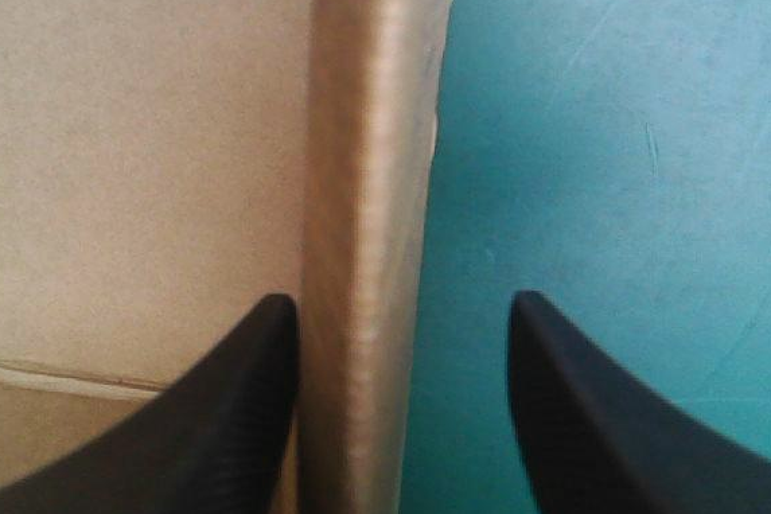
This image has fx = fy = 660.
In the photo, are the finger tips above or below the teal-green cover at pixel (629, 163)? below
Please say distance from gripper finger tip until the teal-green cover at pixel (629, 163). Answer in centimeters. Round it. approximately 7 cm
